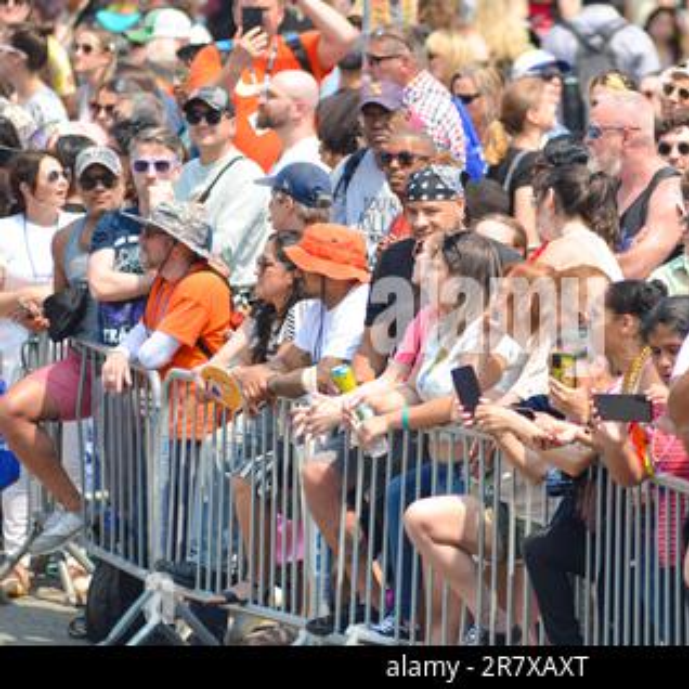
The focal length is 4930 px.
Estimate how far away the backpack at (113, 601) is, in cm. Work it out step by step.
Edge pixels: (101, 562), (101, 640)
True size ≈ 34.5 cm
Apparent size = 640 - 562 = 78 px
Distance = focal length * true size / apparent size = 4930 * 34.5 / 78 = 2180.6 cm
